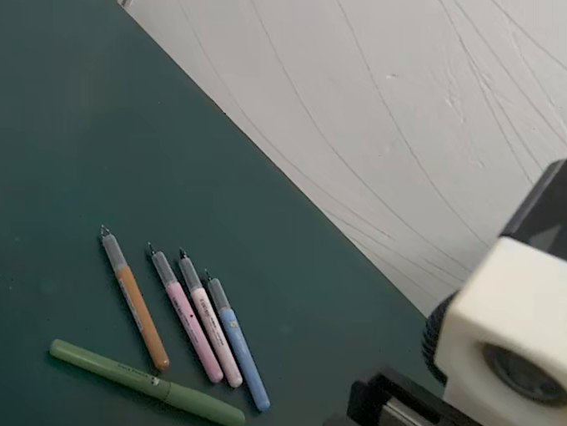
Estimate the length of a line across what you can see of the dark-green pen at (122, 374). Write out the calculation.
Actual size ≈ 13.8 cm
Edge pixels: (49, 346), (243, 421)
Size in the image = √((243 - 49)² + (421 - 346)²) = 208 px
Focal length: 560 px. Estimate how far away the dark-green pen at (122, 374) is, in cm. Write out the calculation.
Distance from the camera = focal length × actual size / size in the image = 560 × 13.8 / 208 = 37.2 cm
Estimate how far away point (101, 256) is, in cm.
43.2
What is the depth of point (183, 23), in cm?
79.1
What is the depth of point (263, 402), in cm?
41.1
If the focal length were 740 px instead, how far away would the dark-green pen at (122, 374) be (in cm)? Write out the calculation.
Distance from the camera = focal length × actual size / size in the image = 740 × 13.8 / 208 = 49.1 cm
